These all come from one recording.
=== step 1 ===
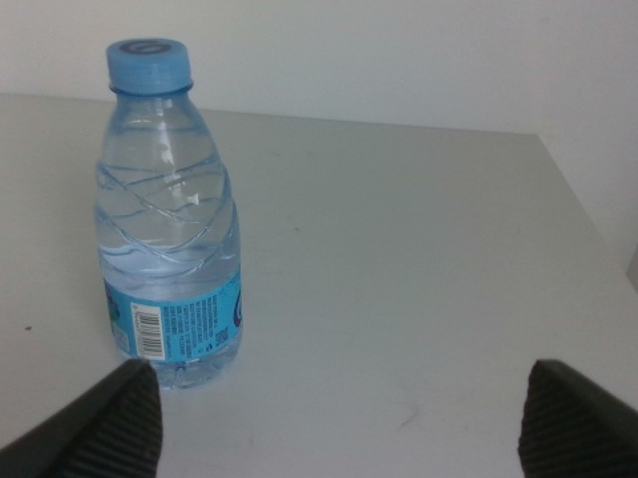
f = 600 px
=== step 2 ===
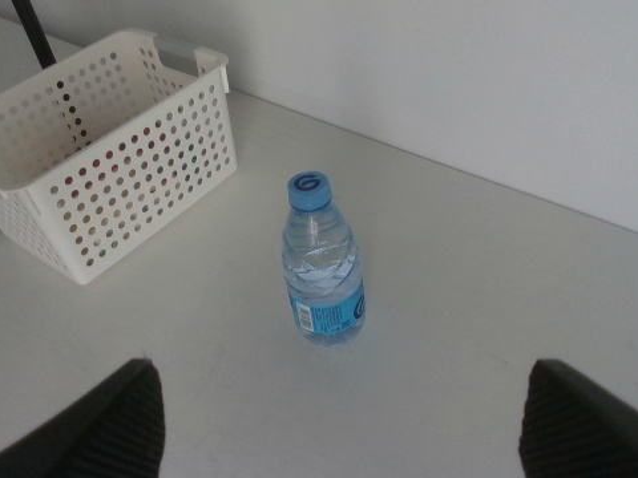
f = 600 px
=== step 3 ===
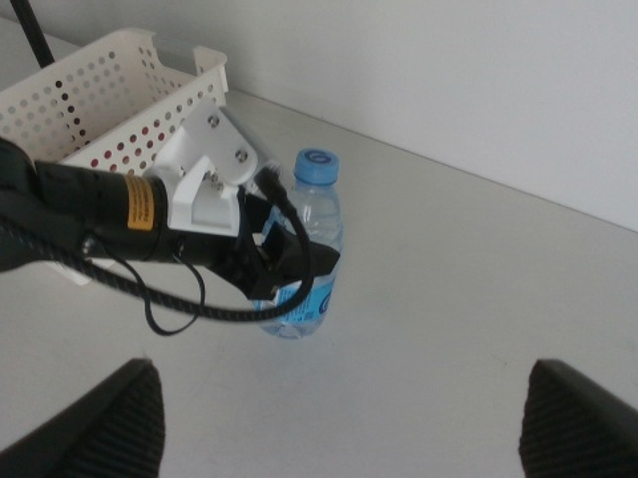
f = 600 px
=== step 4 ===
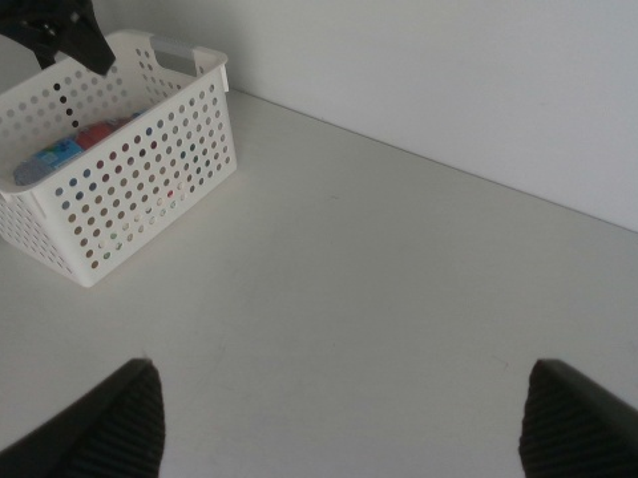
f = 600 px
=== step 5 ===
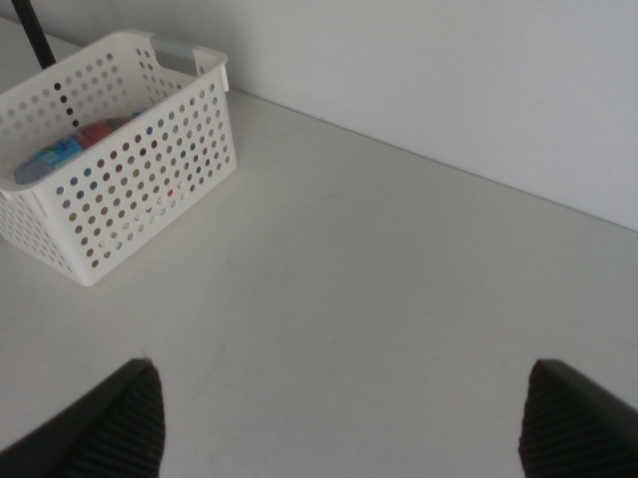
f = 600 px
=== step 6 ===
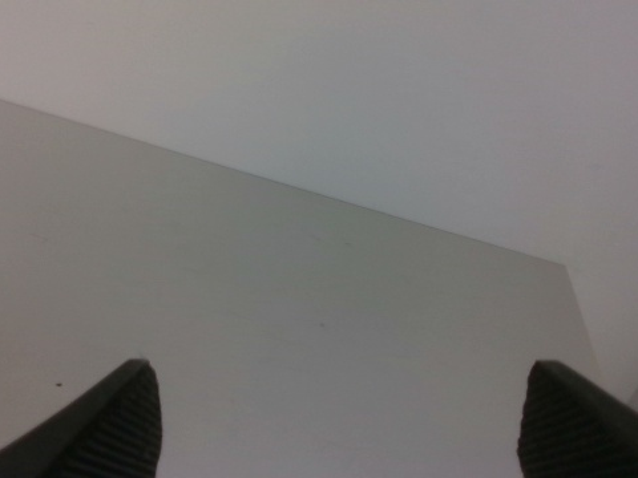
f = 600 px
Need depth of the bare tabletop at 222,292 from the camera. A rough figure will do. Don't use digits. Eighteen inches.
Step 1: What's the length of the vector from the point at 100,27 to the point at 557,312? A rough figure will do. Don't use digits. Nineteen inches.
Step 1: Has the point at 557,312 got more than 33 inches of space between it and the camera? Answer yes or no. No.
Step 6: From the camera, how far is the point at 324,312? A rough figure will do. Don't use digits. Eighteen inches.
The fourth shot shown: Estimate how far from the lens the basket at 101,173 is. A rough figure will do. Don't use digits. Twenty-two inches.
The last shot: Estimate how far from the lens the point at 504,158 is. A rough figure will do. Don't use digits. Twenty-three inches.
